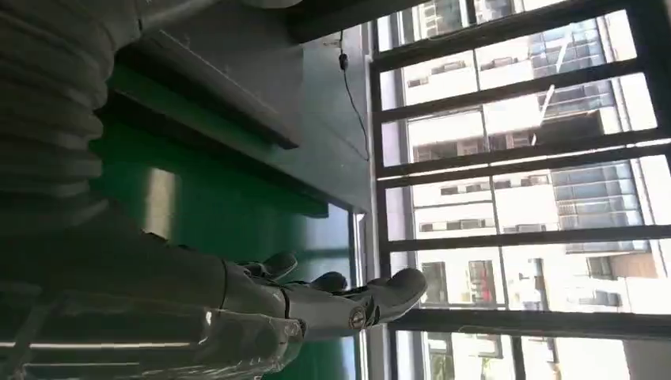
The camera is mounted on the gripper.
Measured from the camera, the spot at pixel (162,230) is 13.0 inches away.
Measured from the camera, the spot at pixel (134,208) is 12.0 inches away.
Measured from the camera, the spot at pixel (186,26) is 10.7 inches away.
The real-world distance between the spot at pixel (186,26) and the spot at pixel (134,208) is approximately 6.4 inches.
